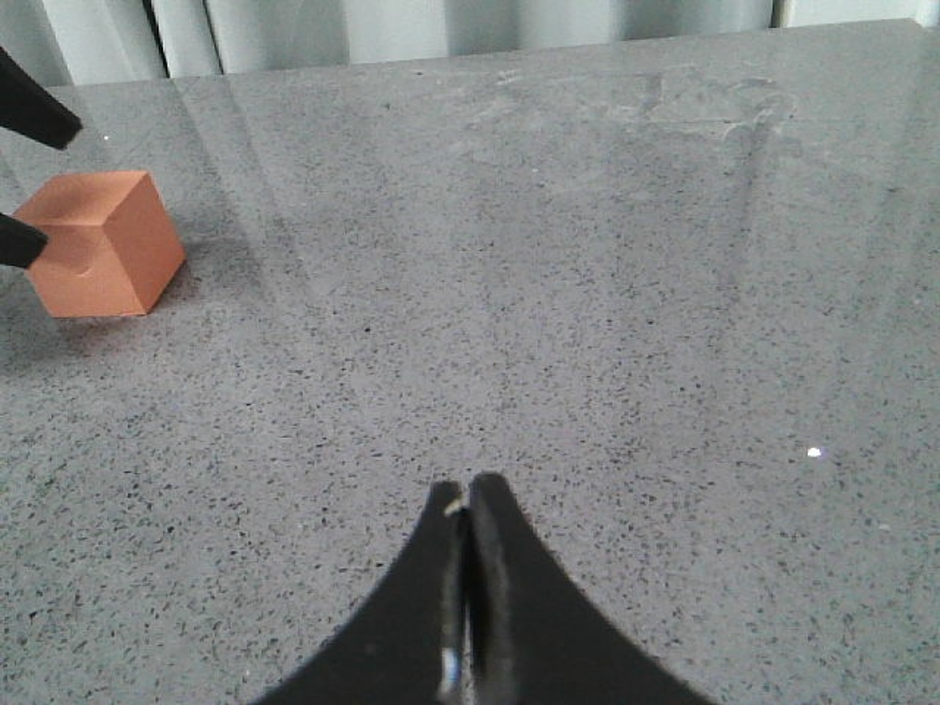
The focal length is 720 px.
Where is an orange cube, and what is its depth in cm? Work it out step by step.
Location: (112, 256)
Opposite edges: (97, 174), (103, 315)
Span in the image = sqrt((103 - 97)^2 + (315 - 174)^2) = 141 px
Real span ≈ 8.1 cm
Depth = focal length * real span / span in the image = 720 * 8.1 / 141 = 41.4 cm
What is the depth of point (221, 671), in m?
0.25
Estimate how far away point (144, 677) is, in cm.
25.1
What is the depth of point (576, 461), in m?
0.30
